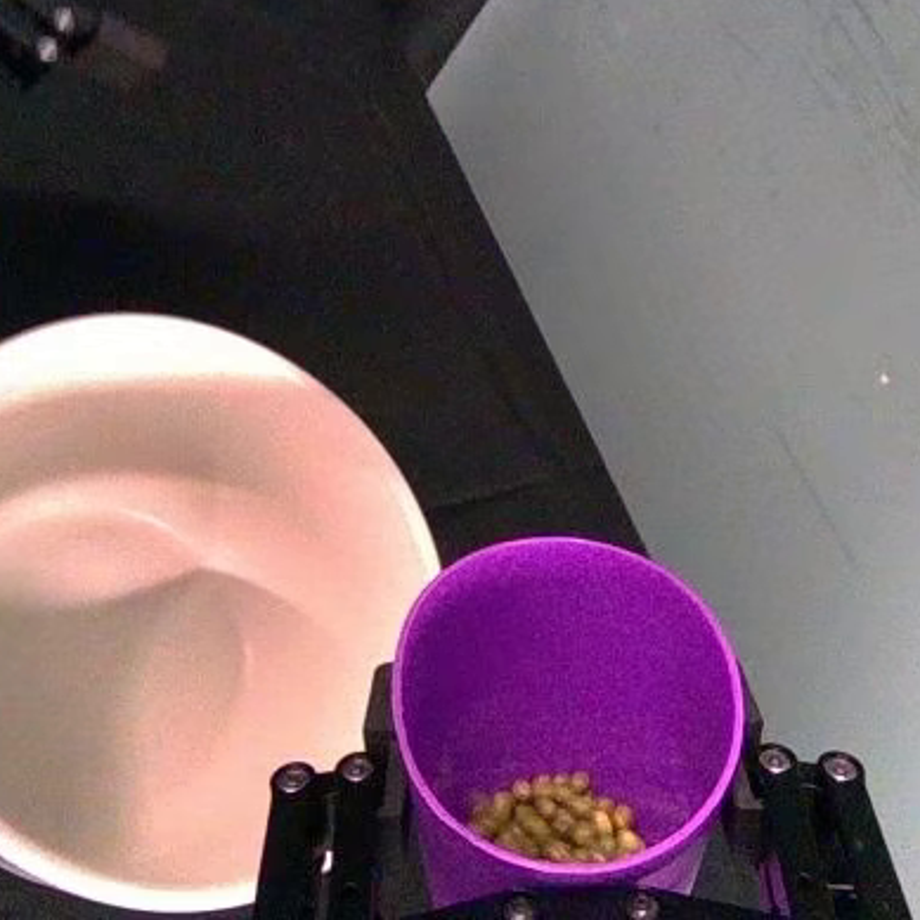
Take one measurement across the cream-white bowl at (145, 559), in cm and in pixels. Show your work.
True size ≈ 12.7 cm
Edges: (6, 866), (236, 336)
Size in the image = √((236 − 6)² + (866 − 336)²) = 578 px
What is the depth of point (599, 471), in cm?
44.9
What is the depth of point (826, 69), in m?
0.675
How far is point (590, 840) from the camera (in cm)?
16.3
